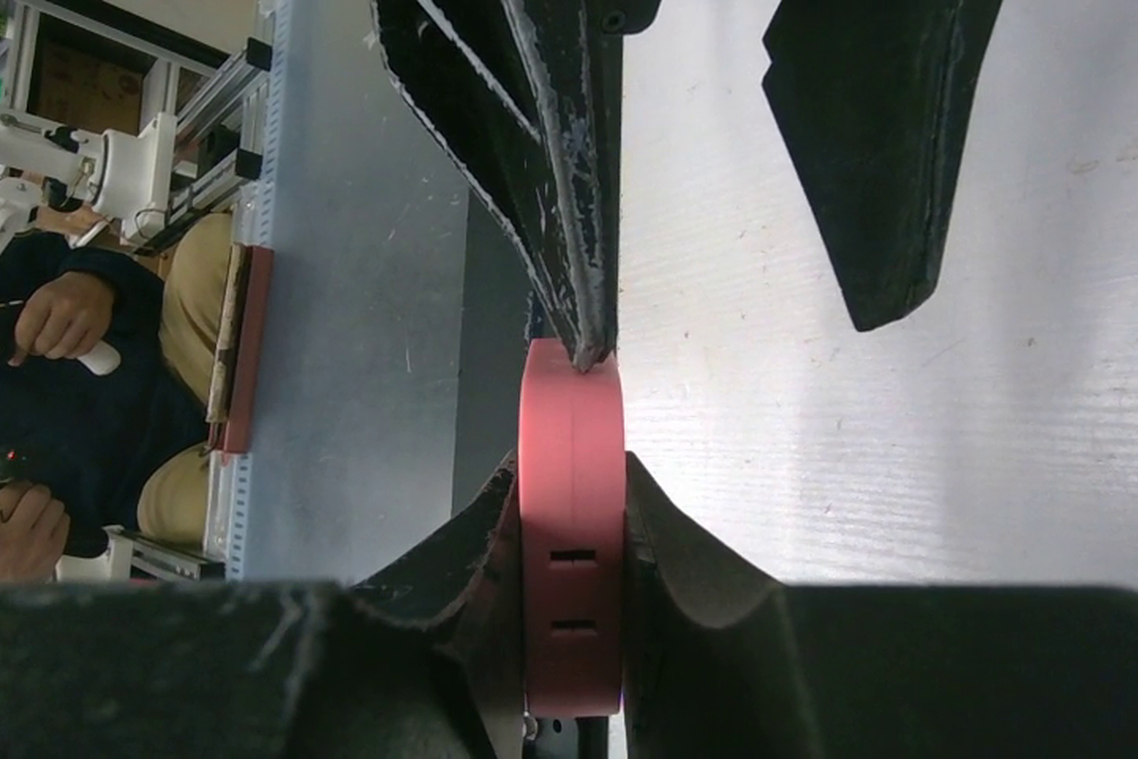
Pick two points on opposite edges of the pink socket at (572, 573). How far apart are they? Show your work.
Real size ~ 6.1 cm
Edges: (572, 366), (572, 715)
Size in the image = 715 - 366 = 349 px
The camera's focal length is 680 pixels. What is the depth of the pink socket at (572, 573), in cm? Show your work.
Depth = focal length * real size / size in the image = 680 * 6.1 / 349 = 11.9 cm
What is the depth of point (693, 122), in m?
0.315
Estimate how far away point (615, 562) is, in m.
0.112
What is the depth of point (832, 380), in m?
0.257
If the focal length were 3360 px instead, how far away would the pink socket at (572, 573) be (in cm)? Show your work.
Depth = focal length * real size / size in the image = 3360 * 6.1 / 349 = 58.7 cm
